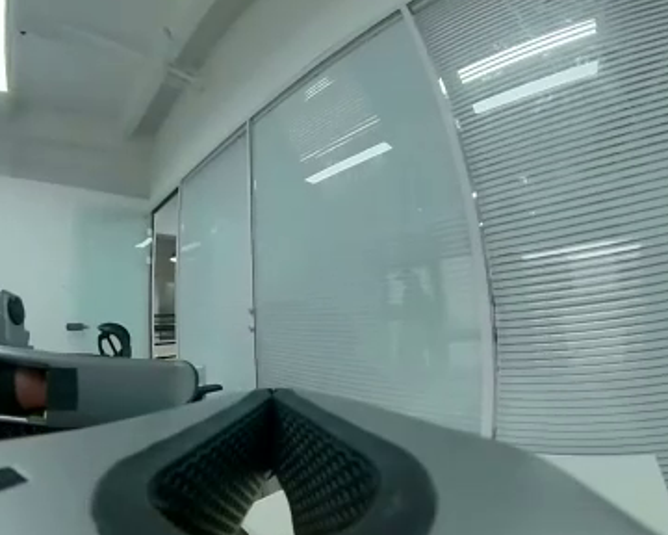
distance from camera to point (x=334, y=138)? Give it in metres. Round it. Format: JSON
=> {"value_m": 1.14}
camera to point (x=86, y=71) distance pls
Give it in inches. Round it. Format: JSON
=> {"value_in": 61}
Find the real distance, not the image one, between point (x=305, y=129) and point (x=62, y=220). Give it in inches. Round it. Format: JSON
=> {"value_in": 100}
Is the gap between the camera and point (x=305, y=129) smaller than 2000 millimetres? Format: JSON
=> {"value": true}
